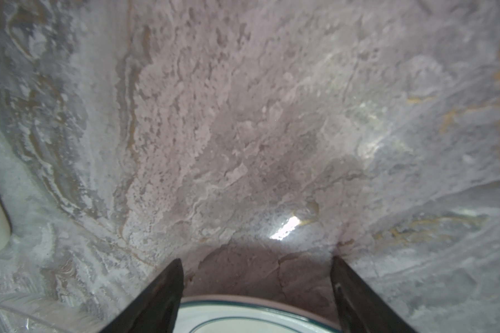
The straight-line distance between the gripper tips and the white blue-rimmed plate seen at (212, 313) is 4.9 cm.
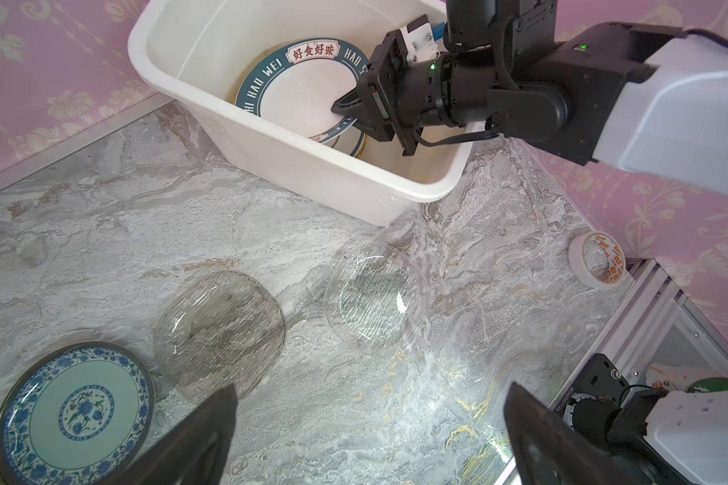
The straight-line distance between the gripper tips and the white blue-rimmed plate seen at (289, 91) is 39.4 cm.
